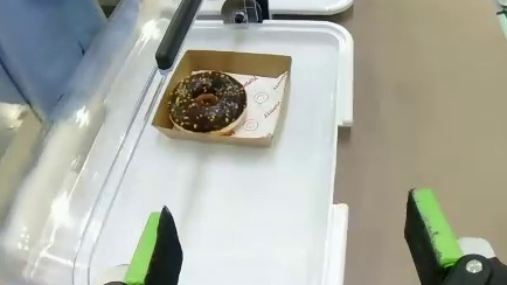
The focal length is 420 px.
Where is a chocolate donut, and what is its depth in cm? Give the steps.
Position in the image: (208, 101)
Opposite edges: (170, 100), (245, 104)
Size in the image = sqrt((245 - 170)^2 + (104 - 100)^2) = 75 px
Real size: about 8.8 cm
Depth = focal length * real size / size in the image = 420 * 8.8 / 75 = 49.3 cm
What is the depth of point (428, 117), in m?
0.477
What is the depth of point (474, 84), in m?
0.505
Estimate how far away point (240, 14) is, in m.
0.571
